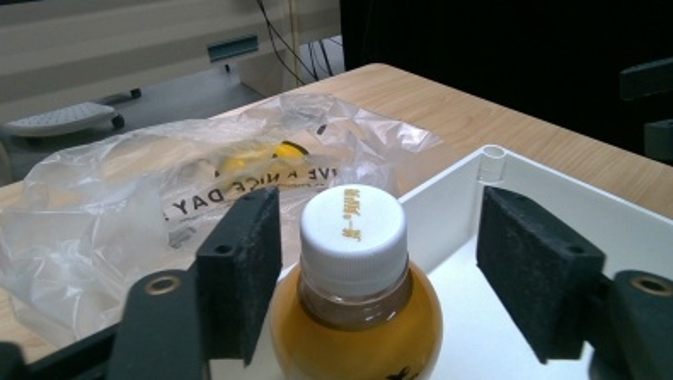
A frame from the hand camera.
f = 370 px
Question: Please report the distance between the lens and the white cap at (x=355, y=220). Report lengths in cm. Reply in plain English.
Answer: About 8.3 cm.

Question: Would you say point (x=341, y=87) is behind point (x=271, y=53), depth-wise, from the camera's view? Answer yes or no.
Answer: no

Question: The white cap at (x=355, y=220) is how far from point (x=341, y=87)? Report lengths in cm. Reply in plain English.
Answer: Close to 53.6 cm.

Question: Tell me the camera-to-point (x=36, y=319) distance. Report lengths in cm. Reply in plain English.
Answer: 18.5 cm, roughly.

